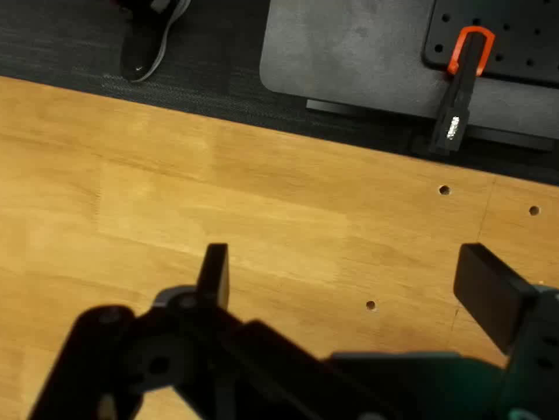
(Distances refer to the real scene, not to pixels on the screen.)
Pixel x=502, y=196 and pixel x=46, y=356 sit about 21.0 in from each other.
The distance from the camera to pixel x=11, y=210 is 19.3 in.
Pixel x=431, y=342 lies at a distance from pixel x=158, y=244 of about 11.9 in.
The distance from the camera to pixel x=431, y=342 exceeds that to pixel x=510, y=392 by 14.0 in.
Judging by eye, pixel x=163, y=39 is 47.4 in from the camera.
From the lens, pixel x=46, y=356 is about 19.9 in away.
